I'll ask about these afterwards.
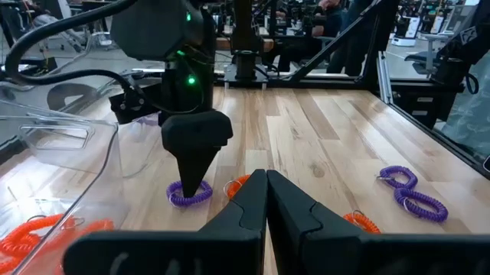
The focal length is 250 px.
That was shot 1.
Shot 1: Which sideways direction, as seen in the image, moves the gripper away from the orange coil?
left
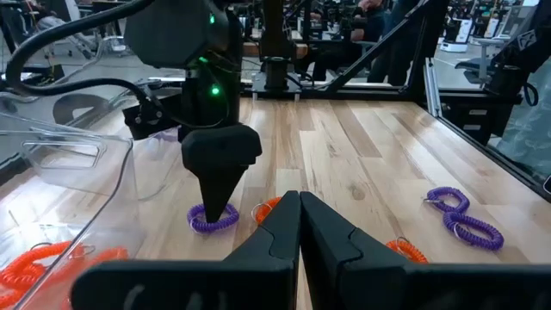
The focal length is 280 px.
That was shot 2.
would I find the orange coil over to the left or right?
right
